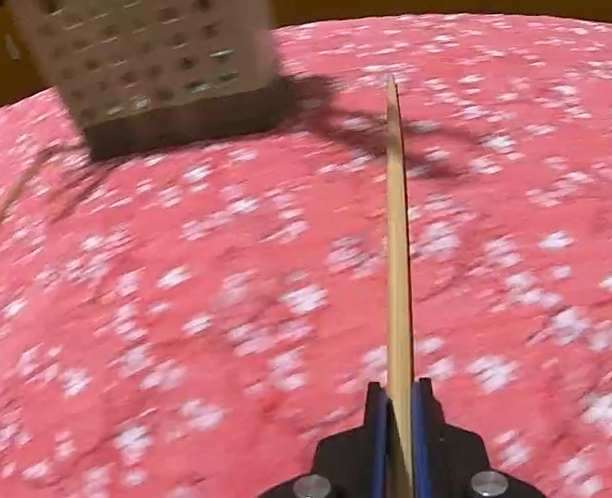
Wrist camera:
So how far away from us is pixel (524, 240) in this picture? 15.6 cm.
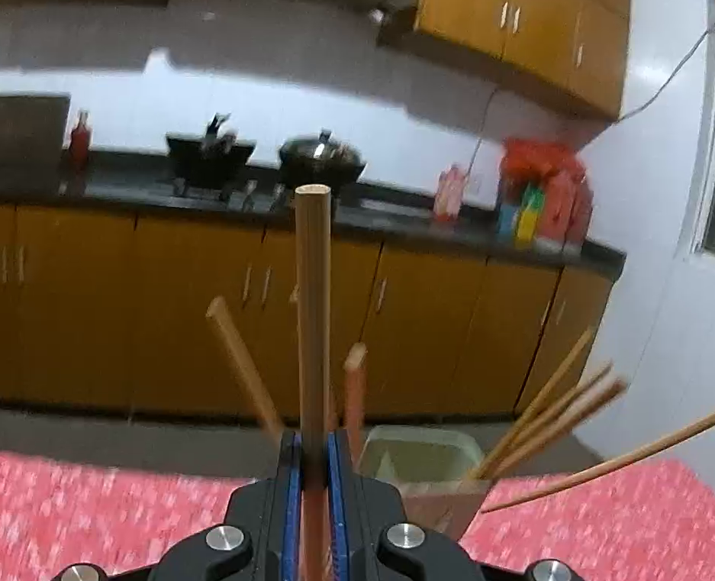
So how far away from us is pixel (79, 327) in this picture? 125.0 cm.
